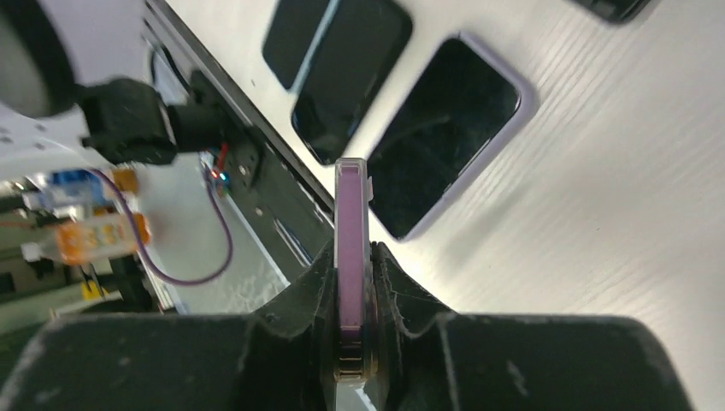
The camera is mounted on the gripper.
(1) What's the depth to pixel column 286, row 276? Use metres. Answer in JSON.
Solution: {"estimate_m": 0.437}
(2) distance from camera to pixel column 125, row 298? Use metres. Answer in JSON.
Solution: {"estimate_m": 2.647}
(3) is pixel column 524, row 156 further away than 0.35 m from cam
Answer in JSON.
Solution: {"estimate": false}
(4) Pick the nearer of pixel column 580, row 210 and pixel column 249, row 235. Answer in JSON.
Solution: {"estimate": "pixel column 580, row 210"}
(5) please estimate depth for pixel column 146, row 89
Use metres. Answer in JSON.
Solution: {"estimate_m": 0.396}
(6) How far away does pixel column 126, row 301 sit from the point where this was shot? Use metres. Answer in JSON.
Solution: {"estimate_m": 2.629}
